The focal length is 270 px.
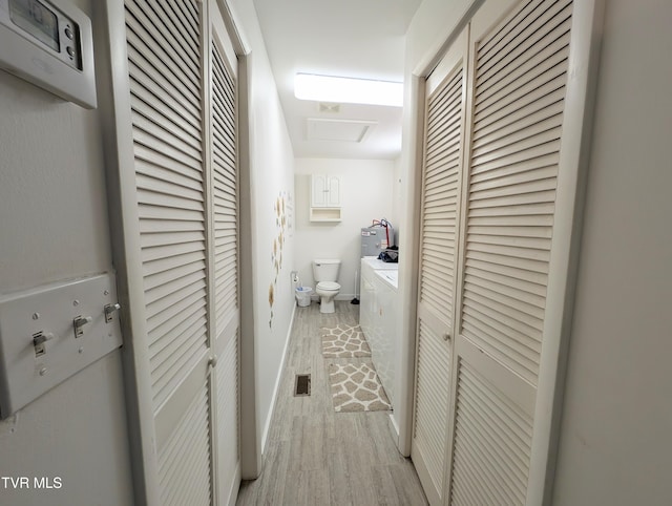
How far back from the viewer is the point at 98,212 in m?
0.41

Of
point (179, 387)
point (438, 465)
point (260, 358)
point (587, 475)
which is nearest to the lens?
point (587, 475)

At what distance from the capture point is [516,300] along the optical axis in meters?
0.77

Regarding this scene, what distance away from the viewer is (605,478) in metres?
0.51

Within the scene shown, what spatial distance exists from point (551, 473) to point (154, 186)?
43.1 inches

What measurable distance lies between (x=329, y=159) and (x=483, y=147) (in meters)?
3.59

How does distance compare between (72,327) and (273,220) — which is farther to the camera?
(273,220)

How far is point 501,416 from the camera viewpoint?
83cm

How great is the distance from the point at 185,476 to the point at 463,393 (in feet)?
3.12

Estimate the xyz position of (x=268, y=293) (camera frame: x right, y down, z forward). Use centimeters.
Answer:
(-46, 27, 183)

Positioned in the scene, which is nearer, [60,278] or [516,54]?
[60,278]

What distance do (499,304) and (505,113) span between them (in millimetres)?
584

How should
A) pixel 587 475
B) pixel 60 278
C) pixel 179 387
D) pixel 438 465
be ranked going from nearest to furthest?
pixel 60 278, pixel 587 475, pixel 179 387, pixel 438 465

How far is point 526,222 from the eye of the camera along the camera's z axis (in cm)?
73

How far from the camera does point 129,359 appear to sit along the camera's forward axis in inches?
18.0

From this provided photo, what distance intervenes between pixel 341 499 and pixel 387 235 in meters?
3.31

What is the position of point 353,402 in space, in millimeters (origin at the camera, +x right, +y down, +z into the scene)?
(131, 1129, 2035)

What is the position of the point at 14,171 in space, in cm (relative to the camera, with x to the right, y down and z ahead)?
(-36, -9, 30)

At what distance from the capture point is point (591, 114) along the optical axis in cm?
53

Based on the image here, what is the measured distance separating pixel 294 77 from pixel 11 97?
6.85 ft

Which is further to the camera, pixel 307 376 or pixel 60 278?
pixel 307 376

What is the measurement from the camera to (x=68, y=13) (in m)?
0.34

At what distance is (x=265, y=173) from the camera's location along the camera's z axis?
5.65ft
